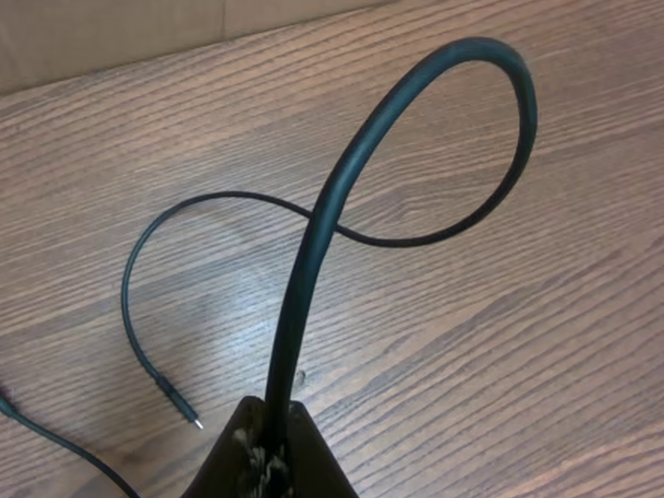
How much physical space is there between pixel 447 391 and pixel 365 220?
0.133m

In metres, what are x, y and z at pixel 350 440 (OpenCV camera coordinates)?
(0.011, 0.126, 0.323)

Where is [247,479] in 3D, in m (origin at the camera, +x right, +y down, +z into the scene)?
(-0.011, 0.031, 0.064)

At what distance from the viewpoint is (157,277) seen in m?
0.317

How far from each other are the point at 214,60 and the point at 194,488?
0.358 meters

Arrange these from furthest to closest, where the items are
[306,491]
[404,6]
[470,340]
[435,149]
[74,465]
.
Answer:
[404,6]
[435,149]
[470,340]
[74,465]
[306,491]

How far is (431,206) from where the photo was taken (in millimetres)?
378

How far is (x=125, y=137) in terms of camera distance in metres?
0.334

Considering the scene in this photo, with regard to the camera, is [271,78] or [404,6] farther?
[404,6]

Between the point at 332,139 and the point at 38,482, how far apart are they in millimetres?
300

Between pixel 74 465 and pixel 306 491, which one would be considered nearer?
pixel 306 491

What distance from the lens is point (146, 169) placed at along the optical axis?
0.332 m

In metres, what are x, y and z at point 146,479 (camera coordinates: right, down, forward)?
(-0.114, 0.142, 0.288)

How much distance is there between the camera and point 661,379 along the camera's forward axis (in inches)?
15.32

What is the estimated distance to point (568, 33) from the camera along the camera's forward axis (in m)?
0.450

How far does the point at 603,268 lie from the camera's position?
40.0cm

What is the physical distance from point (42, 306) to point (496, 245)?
0.323m

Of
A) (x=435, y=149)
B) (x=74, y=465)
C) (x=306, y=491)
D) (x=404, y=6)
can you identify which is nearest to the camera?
(x=306, y=491)

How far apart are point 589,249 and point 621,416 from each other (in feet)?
0.407

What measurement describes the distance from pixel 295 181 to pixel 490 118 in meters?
0.171

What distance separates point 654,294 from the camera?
405mm

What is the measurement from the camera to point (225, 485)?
0.060 meters

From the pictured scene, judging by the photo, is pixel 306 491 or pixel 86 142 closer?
pixel 306 491
